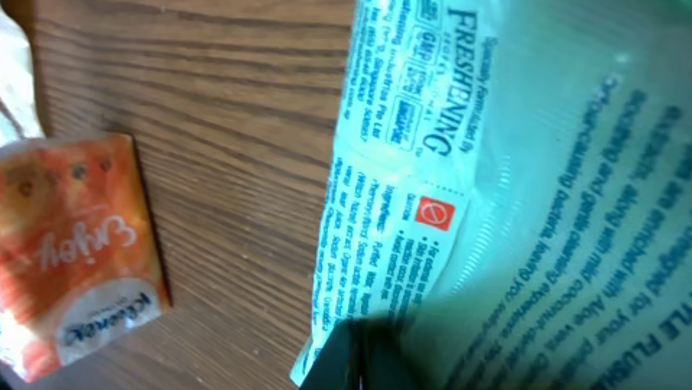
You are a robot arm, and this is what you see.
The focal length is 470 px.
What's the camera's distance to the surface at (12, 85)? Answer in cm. 20.1
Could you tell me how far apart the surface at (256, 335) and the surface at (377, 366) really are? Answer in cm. 9.2
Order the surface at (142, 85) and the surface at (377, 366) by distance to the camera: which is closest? surface at (377, 366)
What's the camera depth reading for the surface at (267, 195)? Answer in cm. 12.9
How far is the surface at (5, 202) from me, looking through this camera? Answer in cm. 14.2
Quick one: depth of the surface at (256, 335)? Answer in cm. 15.7
